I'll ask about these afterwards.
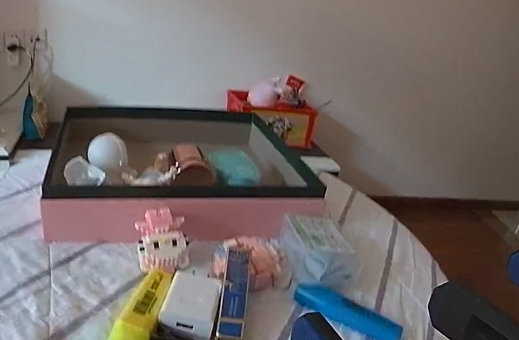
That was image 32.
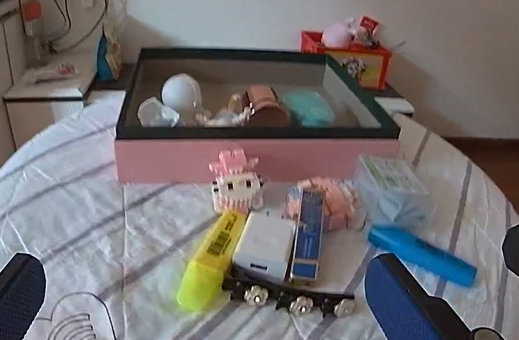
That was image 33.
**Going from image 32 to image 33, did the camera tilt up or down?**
Down

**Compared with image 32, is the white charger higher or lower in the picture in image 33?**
Higher

